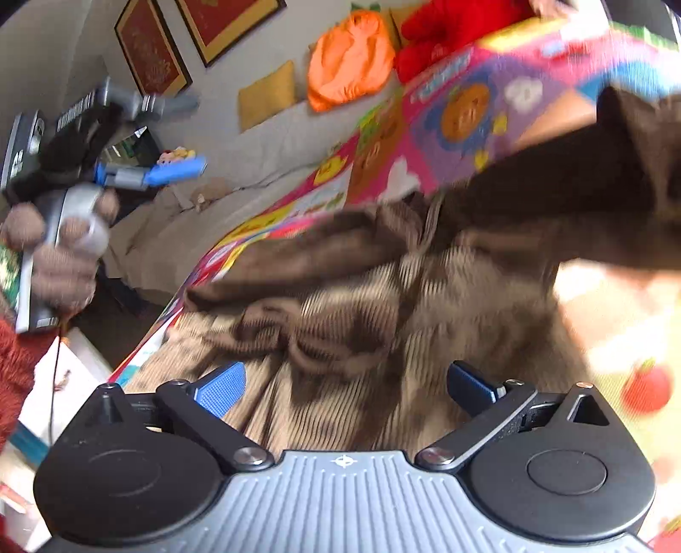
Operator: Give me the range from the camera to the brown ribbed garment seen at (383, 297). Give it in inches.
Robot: 8.3 in
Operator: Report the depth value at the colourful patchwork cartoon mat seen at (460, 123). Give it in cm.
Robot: 31.7 cm
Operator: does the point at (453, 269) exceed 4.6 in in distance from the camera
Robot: yes
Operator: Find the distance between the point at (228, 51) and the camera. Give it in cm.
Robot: 126.3 cm
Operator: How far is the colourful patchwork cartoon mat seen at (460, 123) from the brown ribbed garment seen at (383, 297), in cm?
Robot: 25.0 cm
